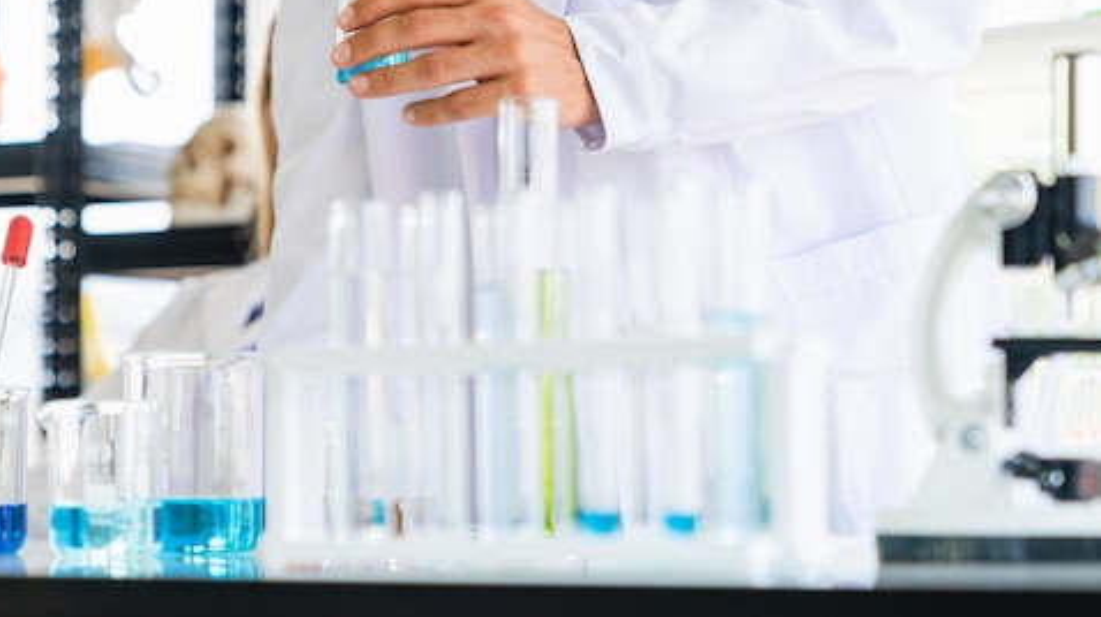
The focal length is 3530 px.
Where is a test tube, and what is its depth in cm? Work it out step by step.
Pixel: (540, 293)
Endpoints: (526, 95), (558, 528)
Apparent size = sqrt((558 - 526)**2 + (528 - 95)**2) = 434 px
Actual size ~ 17.4 cm
Depth = focal length * actual size / apparent size = 3530 * 17.4 / 434 = 141.5 cm
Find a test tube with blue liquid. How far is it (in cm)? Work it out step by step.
Pixel: (682, 378)
Endpoints: (678, 176), (678, 535)
Apparent size = 535 - 176 = 359 px
Actual size ~ 13.9 cm
Depth = focal length * actual size / apparent size = 3530 * 13.9 / 359 = 136.7 cm
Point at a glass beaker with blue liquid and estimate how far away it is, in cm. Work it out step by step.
Pixel: (203, 447)
Endpoints: (190, 353), (217, 553)
Apparent size = sqrt((217 - 190)**2 + (553 - 353)**2) = 202 px
Actual size ~ 9.2 cm
Depth = focal length * actual size / apparent size = 3530 * 9.2 / 202 = 160.8 cm
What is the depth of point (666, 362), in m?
1.365
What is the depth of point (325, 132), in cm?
197.2
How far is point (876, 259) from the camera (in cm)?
179.5
